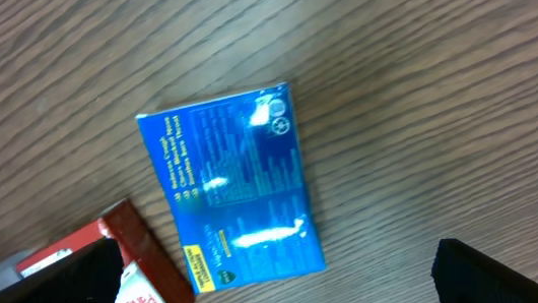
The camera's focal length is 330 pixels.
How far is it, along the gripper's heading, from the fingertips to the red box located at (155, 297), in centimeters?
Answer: 7.0
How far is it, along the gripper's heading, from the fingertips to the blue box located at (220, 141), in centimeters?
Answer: 8.3
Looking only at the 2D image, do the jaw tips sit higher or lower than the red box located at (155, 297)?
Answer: higher
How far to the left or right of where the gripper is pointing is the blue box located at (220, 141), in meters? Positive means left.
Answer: 0.028
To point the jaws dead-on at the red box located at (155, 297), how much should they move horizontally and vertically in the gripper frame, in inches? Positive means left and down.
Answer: [2.9, 4.0]
